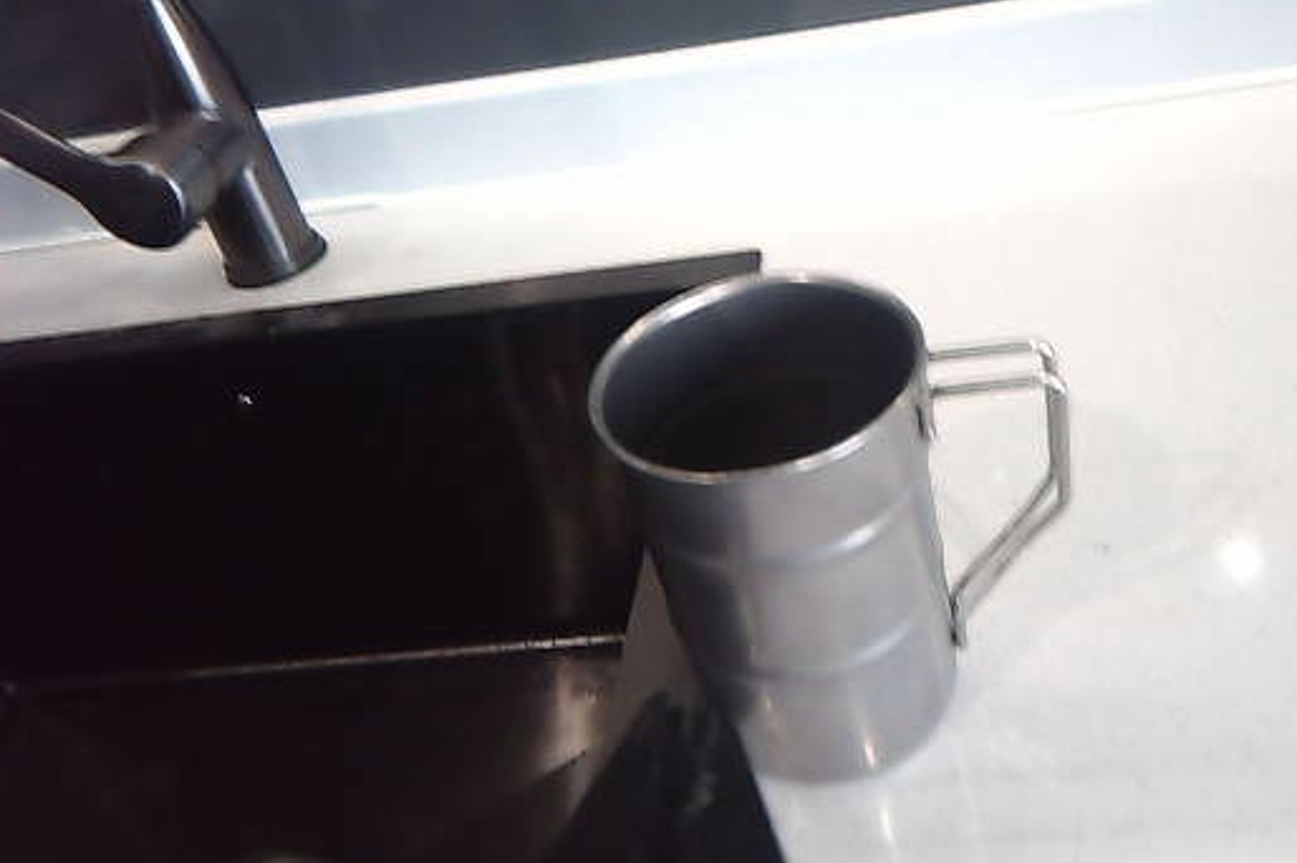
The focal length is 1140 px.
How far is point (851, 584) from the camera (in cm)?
24.7
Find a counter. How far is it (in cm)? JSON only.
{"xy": [1295, 455], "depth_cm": 34.9}
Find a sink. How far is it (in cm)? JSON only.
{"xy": [283, 455], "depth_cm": 53.1}
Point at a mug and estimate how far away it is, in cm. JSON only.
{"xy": [788, 518], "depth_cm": 23.1}
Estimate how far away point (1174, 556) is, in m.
0.325
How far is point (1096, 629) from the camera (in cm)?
30.8
